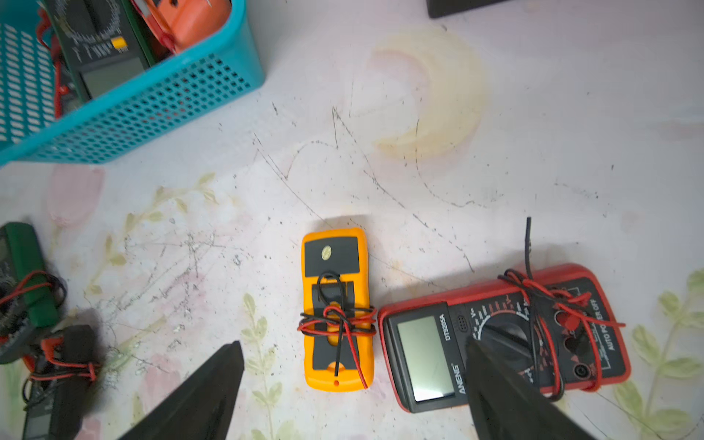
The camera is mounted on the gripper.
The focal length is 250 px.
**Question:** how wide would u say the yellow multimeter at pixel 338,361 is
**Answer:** 6.9 cm

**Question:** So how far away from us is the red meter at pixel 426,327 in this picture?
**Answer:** 22.3 cm

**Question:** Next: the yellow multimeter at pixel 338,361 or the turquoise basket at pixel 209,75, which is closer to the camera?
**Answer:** The yellow multimeter

